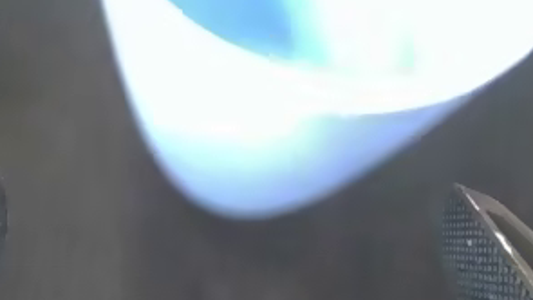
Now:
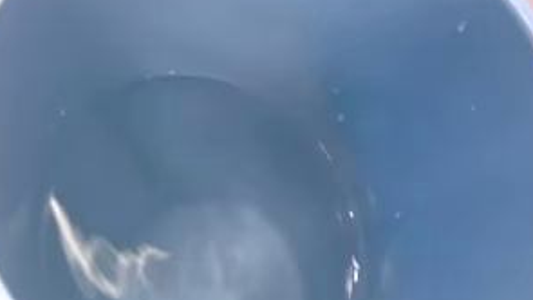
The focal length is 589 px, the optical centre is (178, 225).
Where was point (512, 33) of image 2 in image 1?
out of view
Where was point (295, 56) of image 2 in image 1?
out of view
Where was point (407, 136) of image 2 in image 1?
out of view
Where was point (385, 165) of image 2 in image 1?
out of view
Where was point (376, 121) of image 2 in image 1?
out of view
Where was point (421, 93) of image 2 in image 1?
out of view
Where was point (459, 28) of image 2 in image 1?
out of view
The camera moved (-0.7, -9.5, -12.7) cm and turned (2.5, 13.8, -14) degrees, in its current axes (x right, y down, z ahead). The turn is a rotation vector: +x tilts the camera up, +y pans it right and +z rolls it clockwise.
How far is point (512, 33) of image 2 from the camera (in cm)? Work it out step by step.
Match in image 1: out of view, so can't triangulate
Estimated depth ≈ 8.5 cm
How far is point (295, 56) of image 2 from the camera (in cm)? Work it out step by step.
Match in image 1: out of view, so can't triangulate
Estimated depth ≈ 11.7 cm
